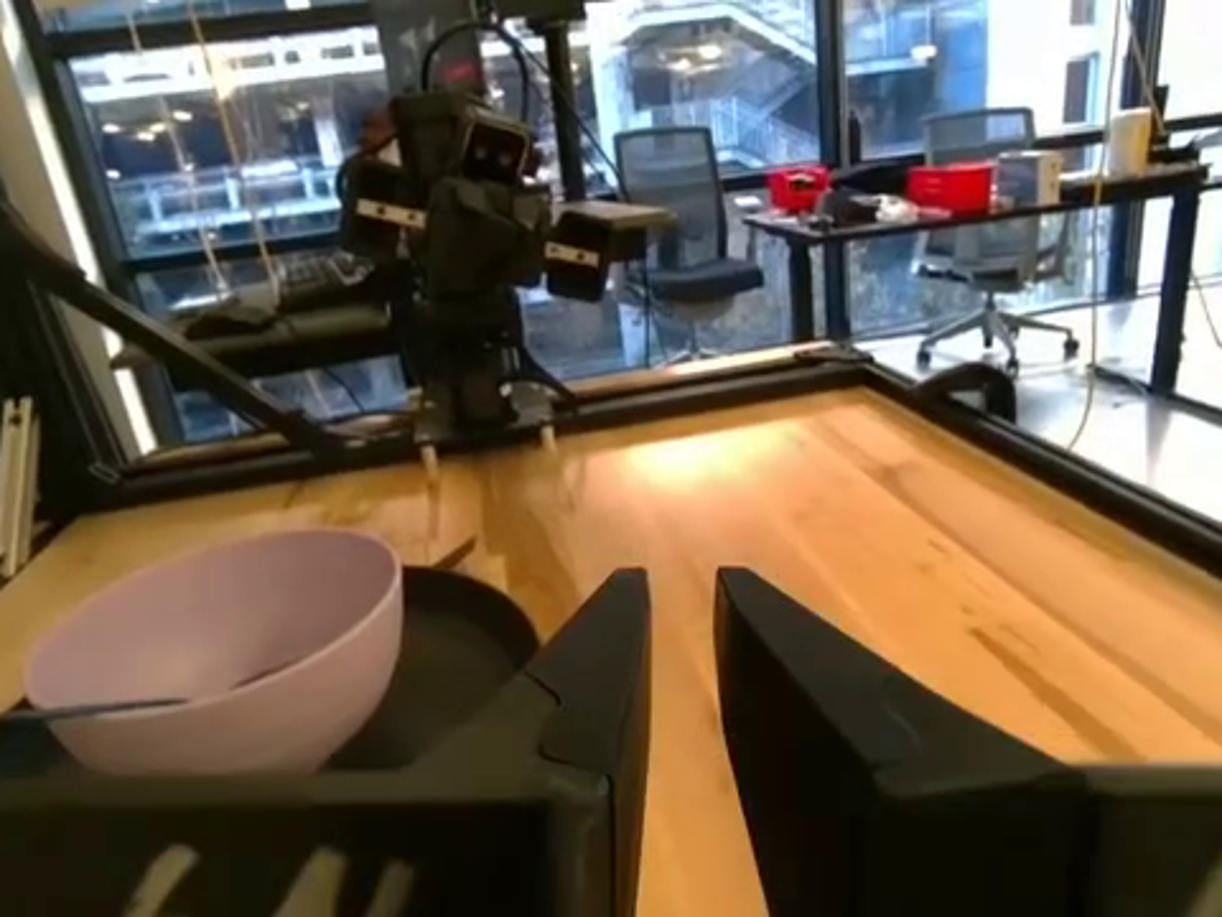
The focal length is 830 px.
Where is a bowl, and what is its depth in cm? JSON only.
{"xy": [253, 627], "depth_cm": 40.6}
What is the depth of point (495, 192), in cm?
55.7
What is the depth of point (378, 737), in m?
0.369
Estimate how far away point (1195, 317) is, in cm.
368.6
